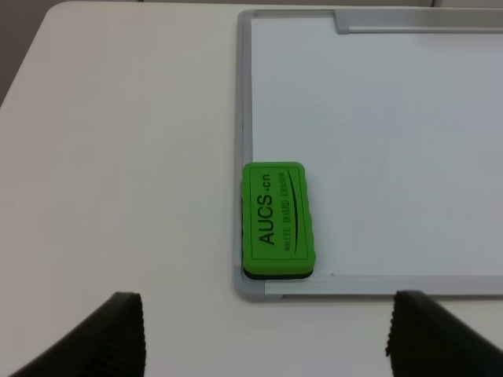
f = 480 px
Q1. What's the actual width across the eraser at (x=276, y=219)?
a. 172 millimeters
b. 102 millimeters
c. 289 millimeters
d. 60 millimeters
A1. d. 60 millimeters

